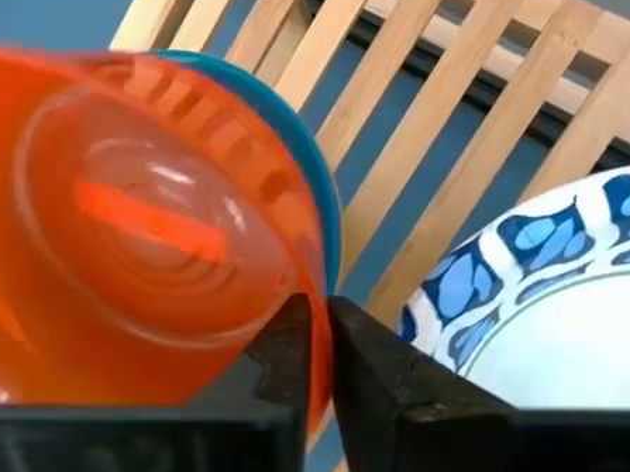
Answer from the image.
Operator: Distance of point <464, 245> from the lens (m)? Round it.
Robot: 0.14 m.
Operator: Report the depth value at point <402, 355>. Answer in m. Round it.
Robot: 0.07 m.
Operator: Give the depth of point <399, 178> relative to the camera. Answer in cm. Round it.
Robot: 19 cm.
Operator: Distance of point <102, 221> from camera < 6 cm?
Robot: No.
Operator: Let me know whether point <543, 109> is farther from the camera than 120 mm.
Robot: Yes.
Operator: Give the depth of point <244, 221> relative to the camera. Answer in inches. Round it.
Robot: 5 in.
